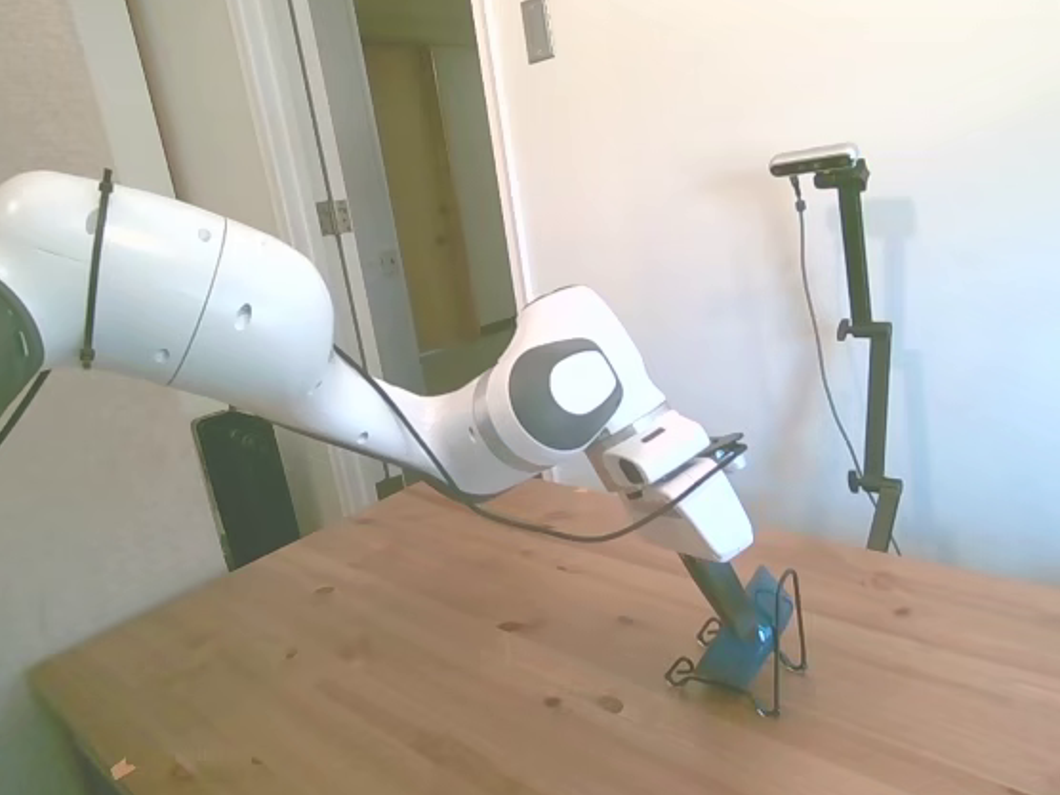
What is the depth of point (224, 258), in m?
0.426
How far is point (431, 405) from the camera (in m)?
0.640
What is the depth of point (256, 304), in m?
0.432
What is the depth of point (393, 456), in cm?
60.7
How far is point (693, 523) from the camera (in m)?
0.571
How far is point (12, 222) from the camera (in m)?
0.377
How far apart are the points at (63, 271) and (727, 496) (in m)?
0.451
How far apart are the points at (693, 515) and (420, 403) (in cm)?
24.4
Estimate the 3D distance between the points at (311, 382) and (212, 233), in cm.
10.8
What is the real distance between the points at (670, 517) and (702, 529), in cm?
6.3
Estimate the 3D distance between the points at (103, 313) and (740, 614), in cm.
52.5
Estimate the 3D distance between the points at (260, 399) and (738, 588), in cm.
41.8
